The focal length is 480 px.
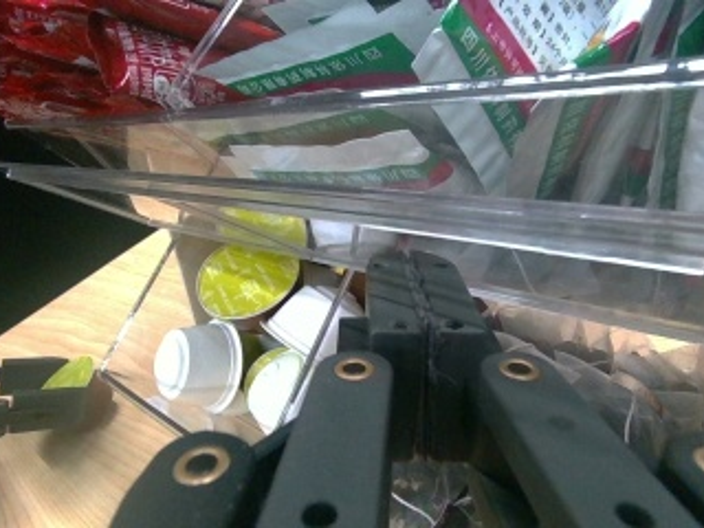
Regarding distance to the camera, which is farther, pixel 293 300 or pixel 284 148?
pixel 293 300

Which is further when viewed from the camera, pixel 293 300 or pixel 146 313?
pixel 146 313

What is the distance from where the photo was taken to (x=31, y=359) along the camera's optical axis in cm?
34.3

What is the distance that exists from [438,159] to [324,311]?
129 mm

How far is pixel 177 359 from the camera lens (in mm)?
249

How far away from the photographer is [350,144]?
0.343 feet

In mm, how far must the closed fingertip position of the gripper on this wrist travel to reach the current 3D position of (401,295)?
20

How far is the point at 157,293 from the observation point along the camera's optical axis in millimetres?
274

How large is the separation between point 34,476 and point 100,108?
279mm

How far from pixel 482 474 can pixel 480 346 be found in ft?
0.065

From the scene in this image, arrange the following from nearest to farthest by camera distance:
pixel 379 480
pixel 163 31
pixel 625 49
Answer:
1. pixel 379 480
2. pixel 625 49
3. pixel 163 31

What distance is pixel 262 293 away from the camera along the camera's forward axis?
0.760 feet

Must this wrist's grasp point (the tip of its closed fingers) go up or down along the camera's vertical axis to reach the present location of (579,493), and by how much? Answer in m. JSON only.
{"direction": "down", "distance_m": 0.017}

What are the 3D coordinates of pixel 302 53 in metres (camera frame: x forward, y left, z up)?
(0.117, 0.012, 0.051)

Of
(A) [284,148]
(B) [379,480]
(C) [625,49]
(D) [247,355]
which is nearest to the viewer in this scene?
(B) [379,480]

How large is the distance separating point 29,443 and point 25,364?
0.195ft

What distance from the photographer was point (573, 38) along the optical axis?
107 mm

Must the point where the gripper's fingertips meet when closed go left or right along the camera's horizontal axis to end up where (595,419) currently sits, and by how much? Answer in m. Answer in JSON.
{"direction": "right", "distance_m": 0.018}

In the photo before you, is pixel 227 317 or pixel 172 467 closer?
pixel 172 467

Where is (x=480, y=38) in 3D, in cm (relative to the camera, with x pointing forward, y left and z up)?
(9.3, -2.5, 4.4)

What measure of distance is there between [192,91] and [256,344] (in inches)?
6.84

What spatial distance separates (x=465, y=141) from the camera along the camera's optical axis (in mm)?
102

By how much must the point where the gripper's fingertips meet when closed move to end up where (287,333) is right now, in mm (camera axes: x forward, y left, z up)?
(97, 40, -24)

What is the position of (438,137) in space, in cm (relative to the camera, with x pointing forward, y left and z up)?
(9.8, -1.8, 2.6)

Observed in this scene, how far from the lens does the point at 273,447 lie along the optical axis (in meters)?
0.064

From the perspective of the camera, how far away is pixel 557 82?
0.063 metres

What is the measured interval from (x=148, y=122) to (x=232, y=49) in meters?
0.033
